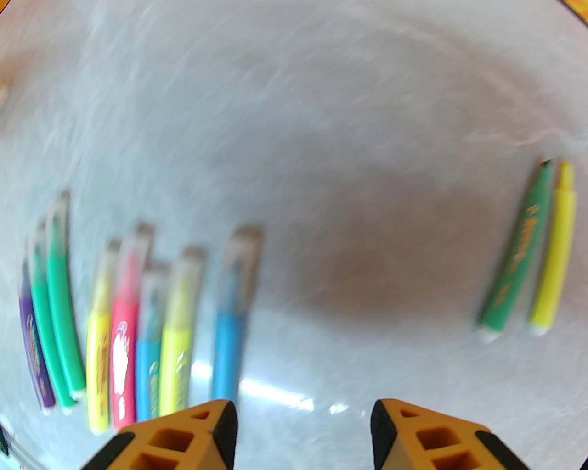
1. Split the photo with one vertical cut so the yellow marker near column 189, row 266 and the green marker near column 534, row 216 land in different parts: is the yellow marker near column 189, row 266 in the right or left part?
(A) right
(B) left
(B)
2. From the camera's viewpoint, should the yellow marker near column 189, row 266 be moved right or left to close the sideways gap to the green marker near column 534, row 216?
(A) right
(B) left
(A)
